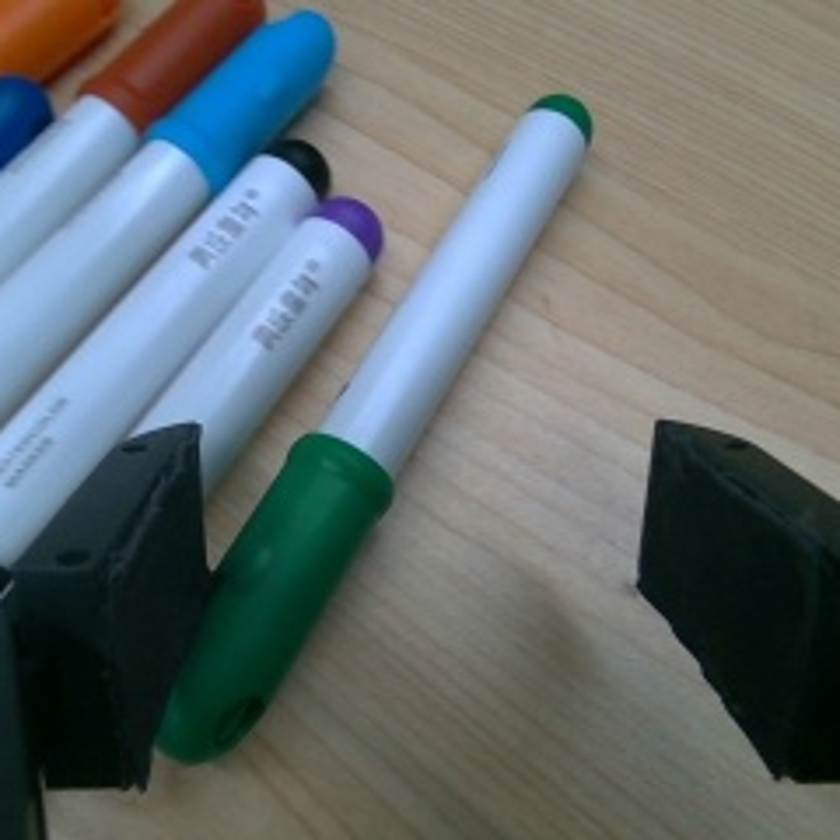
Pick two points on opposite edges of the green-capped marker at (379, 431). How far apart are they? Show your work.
Physical size ≈ 1.4 cm
Edges: (336, 405), (411, 451)
Size in pixels = sqrt((411 - 336)^2 + (451 - 405)^2) = 88 px
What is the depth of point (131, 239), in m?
0.130
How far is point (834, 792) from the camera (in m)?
0.102
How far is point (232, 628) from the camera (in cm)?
9.2
